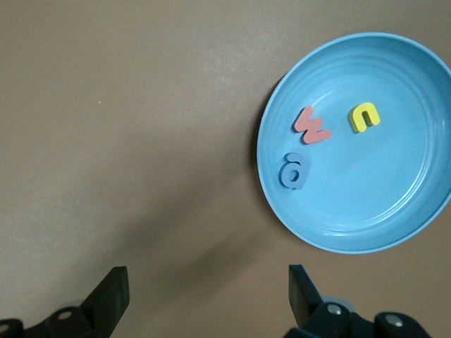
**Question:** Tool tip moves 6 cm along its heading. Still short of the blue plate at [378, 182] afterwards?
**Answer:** yes

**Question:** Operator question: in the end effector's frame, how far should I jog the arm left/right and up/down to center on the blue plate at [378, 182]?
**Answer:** You'd move 0.160 m to the right and 0.035 m up.

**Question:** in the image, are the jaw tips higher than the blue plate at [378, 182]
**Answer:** No.

